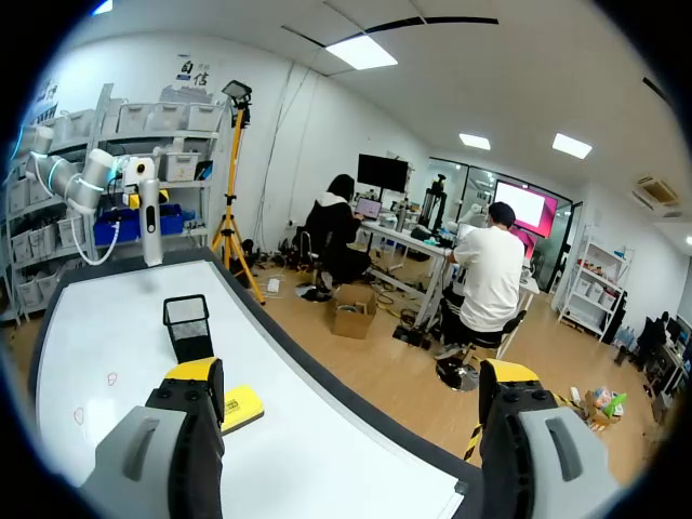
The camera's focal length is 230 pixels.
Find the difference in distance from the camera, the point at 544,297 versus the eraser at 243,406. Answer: The point at 544,297 is 3.31 meters farther back.
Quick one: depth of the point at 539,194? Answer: About 1.37 meters.
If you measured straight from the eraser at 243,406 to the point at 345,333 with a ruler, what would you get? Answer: My estimate is 1.49 meters.
